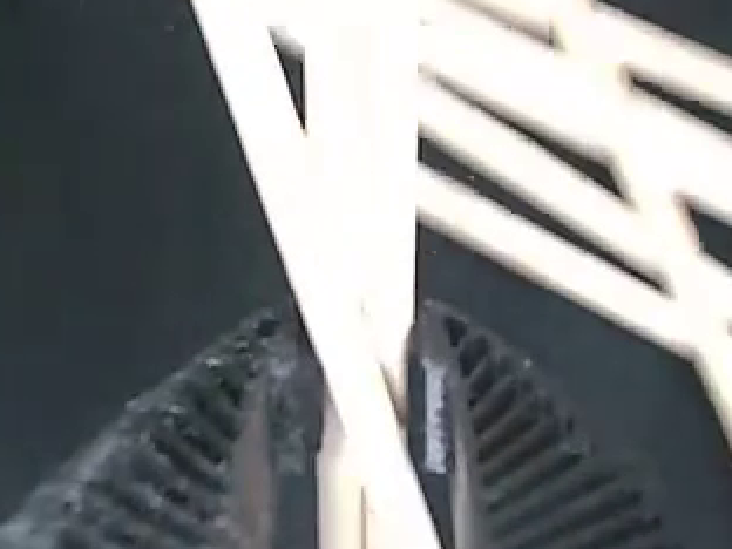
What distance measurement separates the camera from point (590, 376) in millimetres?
237

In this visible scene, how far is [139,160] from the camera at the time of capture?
21.6 centimetres

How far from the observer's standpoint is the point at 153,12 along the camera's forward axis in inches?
8.40

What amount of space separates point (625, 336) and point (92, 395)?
0.11 m

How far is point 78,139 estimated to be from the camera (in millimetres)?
214

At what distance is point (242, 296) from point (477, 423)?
0.11m

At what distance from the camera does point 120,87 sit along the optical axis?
0.21 m

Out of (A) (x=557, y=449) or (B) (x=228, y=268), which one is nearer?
(A) (x=557, y=449)

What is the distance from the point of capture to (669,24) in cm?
23.1

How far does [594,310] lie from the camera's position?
0.23 m

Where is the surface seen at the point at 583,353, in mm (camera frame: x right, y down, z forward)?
(48, 17, 236)

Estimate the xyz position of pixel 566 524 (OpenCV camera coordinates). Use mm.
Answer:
(18, 23, 99)

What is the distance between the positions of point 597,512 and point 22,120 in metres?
0.15

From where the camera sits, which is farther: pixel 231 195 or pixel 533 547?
pixel 231 195

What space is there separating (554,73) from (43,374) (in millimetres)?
123

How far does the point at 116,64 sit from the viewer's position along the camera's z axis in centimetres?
21.3

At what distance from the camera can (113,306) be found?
0.22 metres

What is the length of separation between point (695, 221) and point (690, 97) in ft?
0.09

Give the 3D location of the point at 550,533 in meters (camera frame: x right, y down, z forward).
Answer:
(0.017, 0.024, 0.098)

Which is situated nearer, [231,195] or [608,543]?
[608,543]
